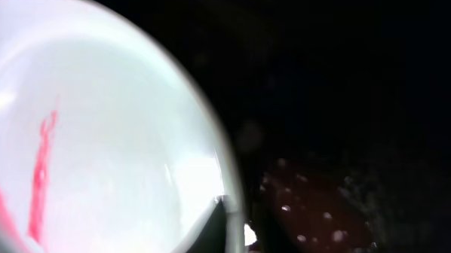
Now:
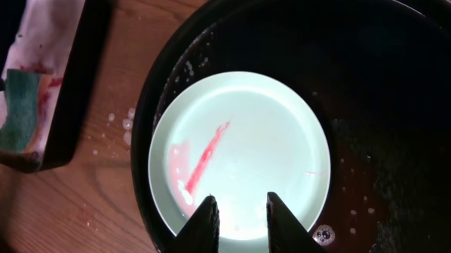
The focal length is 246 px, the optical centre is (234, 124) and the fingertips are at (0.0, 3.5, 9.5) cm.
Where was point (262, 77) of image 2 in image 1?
[87, 4]
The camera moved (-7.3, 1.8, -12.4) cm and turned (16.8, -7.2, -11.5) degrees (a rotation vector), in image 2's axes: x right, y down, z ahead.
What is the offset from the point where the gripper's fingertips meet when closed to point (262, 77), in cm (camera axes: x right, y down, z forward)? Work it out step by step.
Match in image 1: (87, 4)
Lens distortion: small
With the camera's turn undone = (87, 4) rotated by (-16.8, 7.2, 11.5) degrees = (154, 69)
Parallax in x = 154 − 262 = -108 px
Pixels from centre = 154 − 234 = -80 px
Depth = (focal length × move right − pixels from centre × move ahead) / parallax = (246 × (-7.3) − (-80) × (-12.4)) / (-108) = (-1795.8 − 992) / (-108) = -2787.8 / (-108) = 25.8 cm
Right of the camera = (x − centre x) × depth / focal length = (262 − 234) × 25.8 / 246 = 2.9 cm
Down from the camera = (y − centre y) × depth / focal length = (77 − 124) × 25.8 / 246 = -4.9 cm
Offset = (right, down, depth) − fingertips = (2.9, -4.9, 25.8) − (0.0, 3.5, 9.5) = (2.9, -8.4, 16.3) cm
Between the fingers? no
